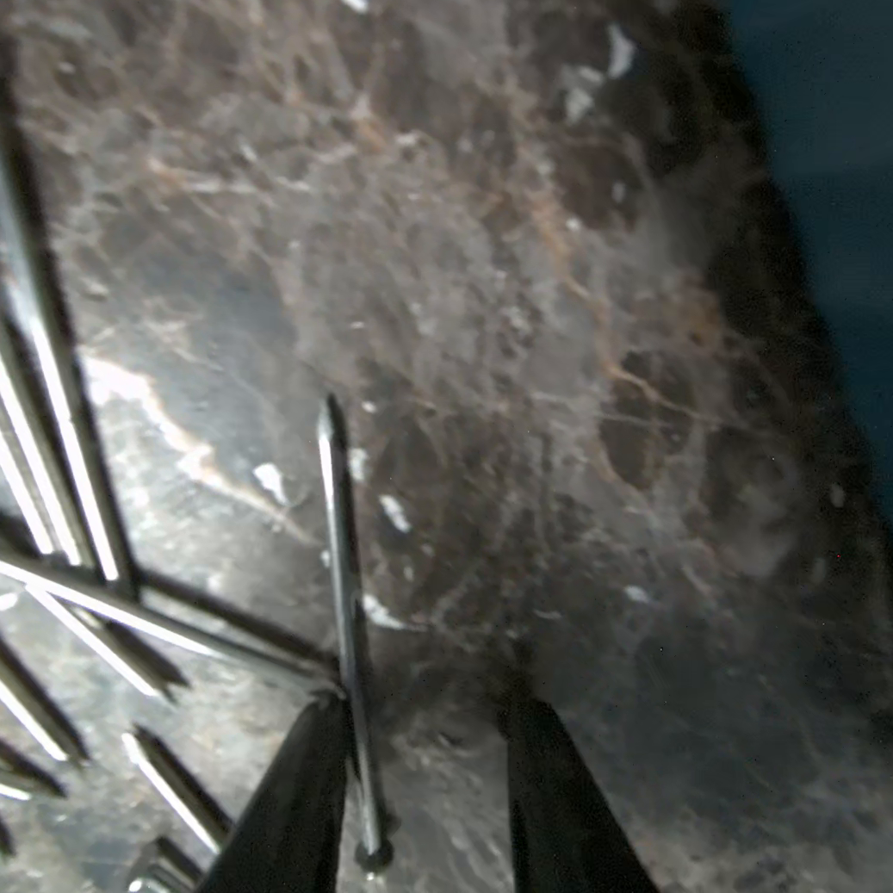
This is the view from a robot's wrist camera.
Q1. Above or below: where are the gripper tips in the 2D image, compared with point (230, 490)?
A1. below

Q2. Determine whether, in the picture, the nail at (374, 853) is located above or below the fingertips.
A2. below

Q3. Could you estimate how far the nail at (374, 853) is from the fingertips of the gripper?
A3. approximately 0.028 m

